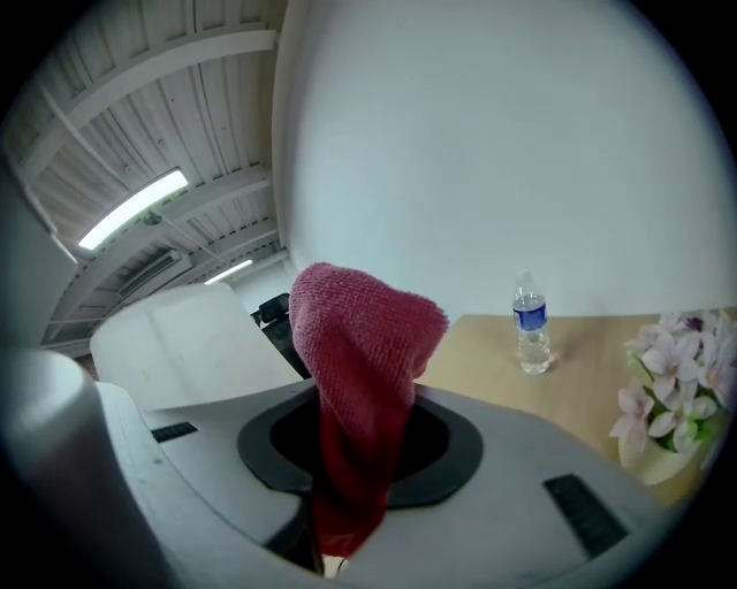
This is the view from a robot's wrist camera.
> Estimate the distance from the camera to the point at (280,345). Report lengths in mm. Digits only.
1413
> Check if the point at (443,257) is closer to camera than the point at (339,151).
Yes
> Compared with the point at (251,228), is the point at (500,231) farther from the camera?
No
